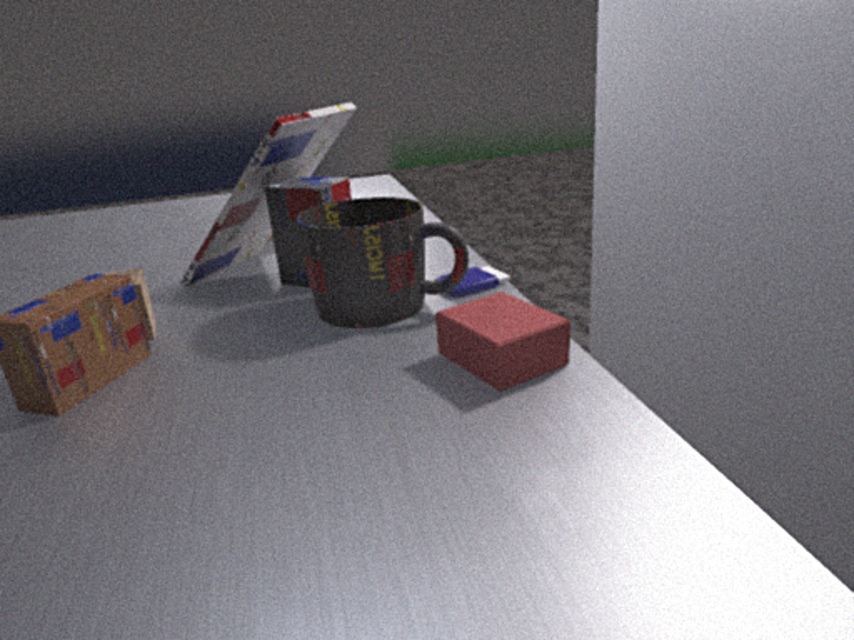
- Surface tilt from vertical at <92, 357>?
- 0 degrees
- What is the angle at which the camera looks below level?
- 23 degrees
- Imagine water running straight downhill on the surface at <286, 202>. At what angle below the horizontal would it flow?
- 90 degrees
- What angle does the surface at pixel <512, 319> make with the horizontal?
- 0 degrees
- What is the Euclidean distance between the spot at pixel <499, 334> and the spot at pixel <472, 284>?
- 138 mm
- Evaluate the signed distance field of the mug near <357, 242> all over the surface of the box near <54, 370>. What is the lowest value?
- 109 mm
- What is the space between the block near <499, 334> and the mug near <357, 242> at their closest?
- 41 mm
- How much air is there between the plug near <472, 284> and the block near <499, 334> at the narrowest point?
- 69 mm
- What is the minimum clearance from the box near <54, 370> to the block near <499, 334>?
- 190 mm
